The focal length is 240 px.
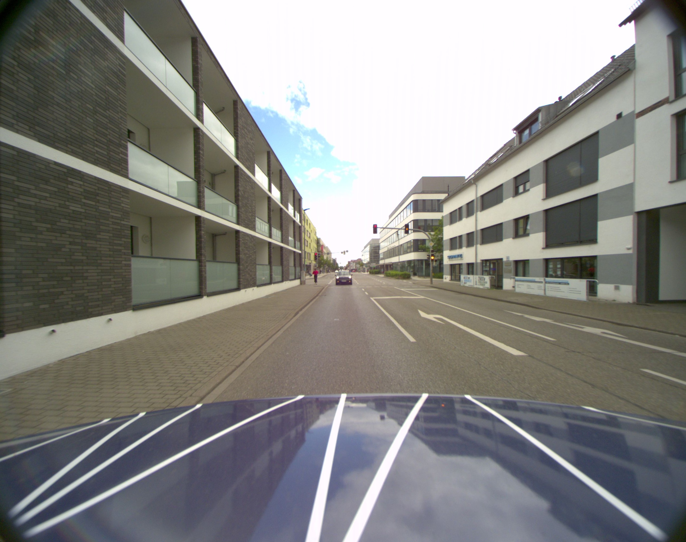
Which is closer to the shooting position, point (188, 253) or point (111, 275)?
point (111, 275)

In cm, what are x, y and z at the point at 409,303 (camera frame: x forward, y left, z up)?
(1107, -298, -139)

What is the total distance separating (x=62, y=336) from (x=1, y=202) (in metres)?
2.18

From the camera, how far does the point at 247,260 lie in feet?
38.2

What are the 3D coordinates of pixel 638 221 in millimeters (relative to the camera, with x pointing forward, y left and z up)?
(9292, -11338, 2004)

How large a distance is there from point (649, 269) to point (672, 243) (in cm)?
124

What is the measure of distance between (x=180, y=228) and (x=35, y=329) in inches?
191

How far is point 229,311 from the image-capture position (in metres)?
9.50

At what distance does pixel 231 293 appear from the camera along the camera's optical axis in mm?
10254

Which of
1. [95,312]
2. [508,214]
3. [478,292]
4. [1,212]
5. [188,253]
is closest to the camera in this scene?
[1,212]

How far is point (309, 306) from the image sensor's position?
12033 mm

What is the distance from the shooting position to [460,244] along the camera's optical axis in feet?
78.8

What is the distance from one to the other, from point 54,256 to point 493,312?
11663 millimetres

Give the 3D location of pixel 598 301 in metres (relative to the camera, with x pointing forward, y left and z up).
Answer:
(10.26, -10.81, -1.20)

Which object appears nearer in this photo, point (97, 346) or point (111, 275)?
point (97, 346)

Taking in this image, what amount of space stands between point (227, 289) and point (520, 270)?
17.5 meters

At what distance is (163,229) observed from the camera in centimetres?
791

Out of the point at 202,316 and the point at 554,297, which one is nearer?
the point at 202,316

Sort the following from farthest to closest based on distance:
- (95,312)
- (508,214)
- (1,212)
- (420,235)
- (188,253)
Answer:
(420,235), (508,214), (188,253), (95,312), (1,212)

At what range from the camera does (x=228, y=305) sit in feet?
32.0

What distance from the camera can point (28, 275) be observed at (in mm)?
3639

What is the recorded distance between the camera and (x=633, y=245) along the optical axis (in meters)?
9.36

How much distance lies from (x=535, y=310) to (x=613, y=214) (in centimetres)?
537
